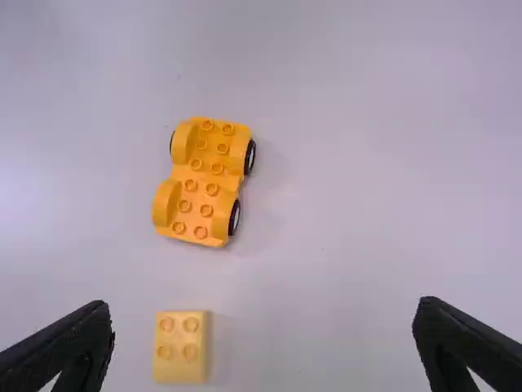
[request] What advance is still needed to bring the fingertips level with the small yellow brick in millimetres?
[reply] around 71mm
[request] Quick one: in the hand's frame, is the small yellow brick up or down from the tool line, and how far in millimetres?
[reply] 101mm down
[request] The small yellow brick, left or right of the fingertips, and how much in millimetres?
[reply] 52mm left
